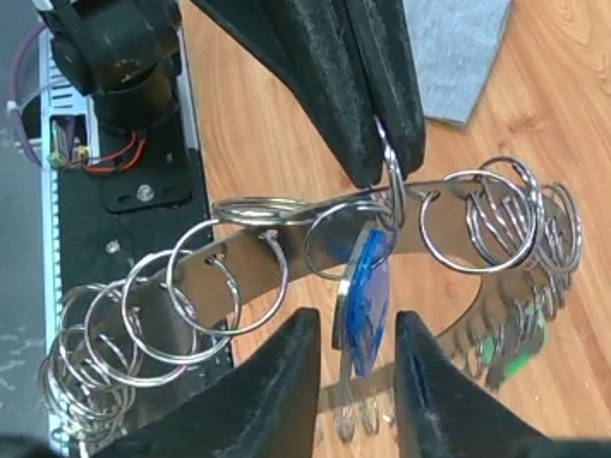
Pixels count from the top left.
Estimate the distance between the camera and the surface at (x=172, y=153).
About 22.8 inches.

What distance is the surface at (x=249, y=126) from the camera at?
About 23.5 inches.

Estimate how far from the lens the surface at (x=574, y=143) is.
About 22.6 inches.

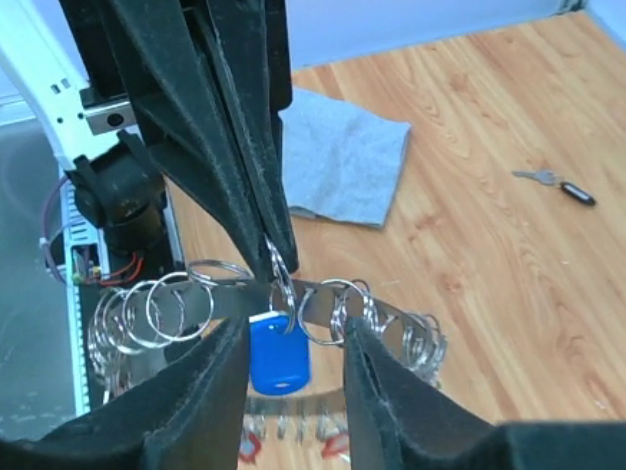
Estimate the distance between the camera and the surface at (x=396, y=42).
About 36.3 inches.

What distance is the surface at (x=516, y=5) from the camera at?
About 37.0 inches.

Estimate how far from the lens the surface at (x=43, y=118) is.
About 19.6 inches.

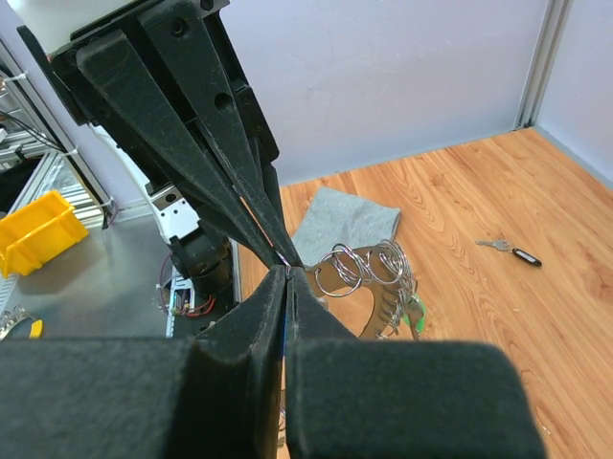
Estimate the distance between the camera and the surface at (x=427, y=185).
About 30.5 inches.

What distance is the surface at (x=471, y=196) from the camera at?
About 28.9 inches.

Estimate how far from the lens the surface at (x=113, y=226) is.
About 33.1 inches.

